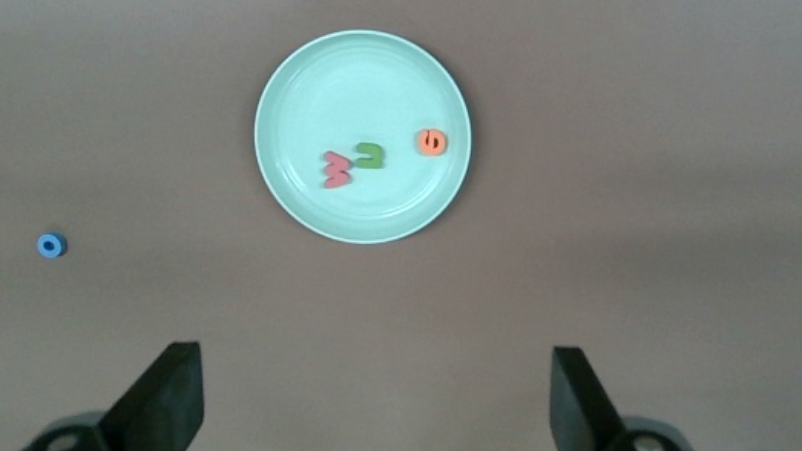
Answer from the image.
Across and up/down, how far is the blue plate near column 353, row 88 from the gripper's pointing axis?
Left 48 mm, then up 65 mm
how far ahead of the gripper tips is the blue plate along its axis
399 mm
